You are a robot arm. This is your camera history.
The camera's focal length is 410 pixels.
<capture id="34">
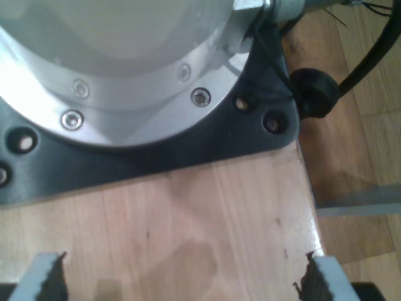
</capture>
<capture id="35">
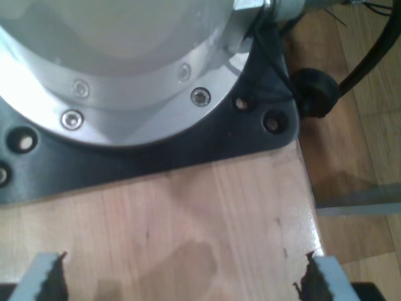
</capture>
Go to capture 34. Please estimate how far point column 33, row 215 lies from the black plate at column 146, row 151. 5.5 centimeters
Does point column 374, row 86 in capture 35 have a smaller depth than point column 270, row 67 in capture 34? no
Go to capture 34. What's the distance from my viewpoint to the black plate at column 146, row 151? 18.2 centimeters
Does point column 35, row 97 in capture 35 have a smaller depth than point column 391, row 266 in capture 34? yes
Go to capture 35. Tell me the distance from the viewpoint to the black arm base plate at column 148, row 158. 18.2 centimeters
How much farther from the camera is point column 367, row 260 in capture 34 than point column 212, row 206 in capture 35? 78.3 centimeters
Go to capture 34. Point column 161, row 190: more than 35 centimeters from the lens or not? no
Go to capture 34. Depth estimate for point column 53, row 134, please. 17.5 centimeters
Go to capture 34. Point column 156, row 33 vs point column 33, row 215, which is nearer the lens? point column 156, row 33
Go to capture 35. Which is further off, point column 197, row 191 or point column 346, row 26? point column 346, row 26
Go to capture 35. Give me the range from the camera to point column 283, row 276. 18.8 centimeters
